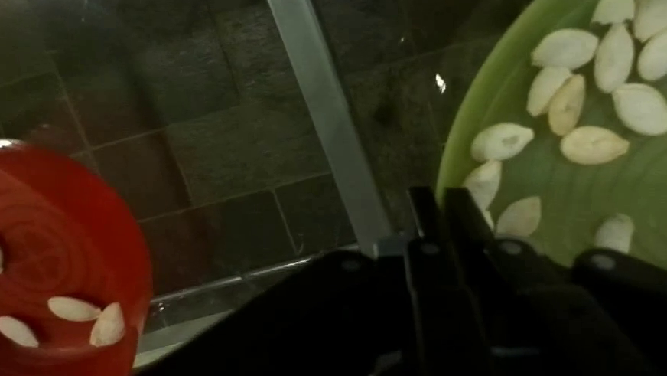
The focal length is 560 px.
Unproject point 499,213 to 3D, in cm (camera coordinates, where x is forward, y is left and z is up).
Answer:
(19.4, -5.8, -0.9)

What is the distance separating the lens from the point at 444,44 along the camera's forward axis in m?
0.90

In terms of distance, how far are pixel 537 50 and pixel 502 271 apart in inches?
3.41

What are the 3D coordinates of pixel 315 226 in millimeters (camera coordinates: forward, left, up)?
(1024, 32, -69)

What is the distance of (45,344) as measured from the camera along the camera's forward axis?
238 millimetres

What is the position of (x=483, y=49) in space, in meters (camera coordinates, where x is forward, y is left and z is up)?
(0.898, -0.243, 0.225)

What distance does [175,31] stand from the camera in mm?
935

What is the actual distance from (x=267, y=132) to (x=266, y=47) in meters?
0.15

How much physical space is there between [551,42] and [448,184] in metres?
0.06

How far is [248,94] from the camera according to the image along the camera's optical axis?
961 mm

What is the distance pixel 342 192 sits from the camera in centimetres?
22.6

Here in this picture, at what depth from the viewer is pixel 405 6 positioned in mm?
893

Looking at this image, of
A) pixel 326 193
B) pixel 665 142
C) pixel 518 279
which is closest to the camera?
pixel 518 279

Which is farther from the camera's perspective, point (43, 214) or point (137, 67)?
point (137, 67)

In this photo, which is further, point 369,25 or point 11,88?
point 11,88

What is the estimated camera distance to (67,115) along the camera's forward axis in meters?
1.00

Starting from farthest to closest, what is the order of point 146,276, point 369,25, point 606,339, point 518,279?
point 369,25
point 146,276
point 518,279
point 606,339

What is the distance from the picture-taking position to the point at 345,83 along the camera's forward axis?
21.6cm

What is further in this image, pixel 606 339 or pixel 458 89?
pixel 458 89

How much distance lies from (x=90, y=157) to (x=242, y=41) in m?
0.36

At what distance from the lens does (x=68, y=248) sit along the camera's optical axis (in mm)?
221

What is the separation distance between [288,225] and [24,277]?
2.639 ft

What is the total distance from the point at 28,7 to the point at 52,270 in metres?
0.90
